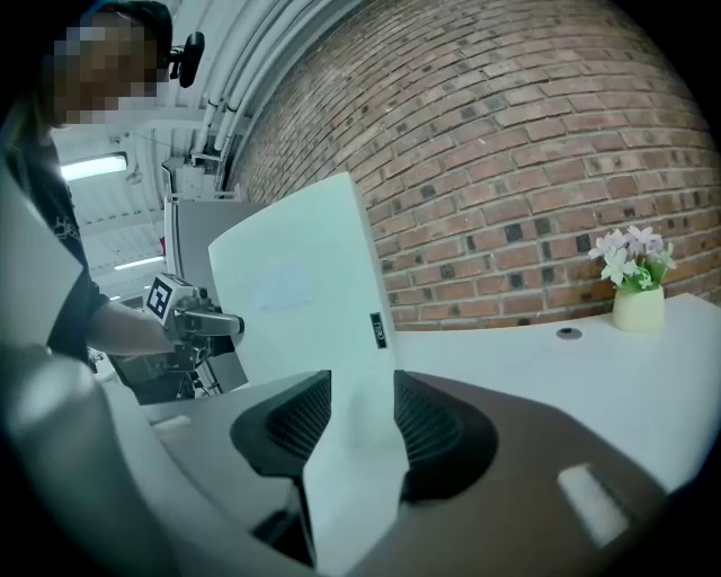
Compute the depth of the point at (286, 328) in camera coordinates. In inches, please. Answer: 7.5 in.
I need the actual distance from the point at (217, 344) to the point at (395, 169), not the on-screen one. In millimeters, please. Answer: 638 mm.
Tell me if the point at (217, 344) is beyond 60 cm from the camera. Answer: Nope.
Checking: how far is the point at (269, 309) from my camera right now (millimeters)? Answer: 194 mm.
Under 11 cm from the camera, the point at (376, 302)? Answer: Nope.
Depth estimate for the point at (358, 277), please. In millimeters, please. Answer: 162 mm.
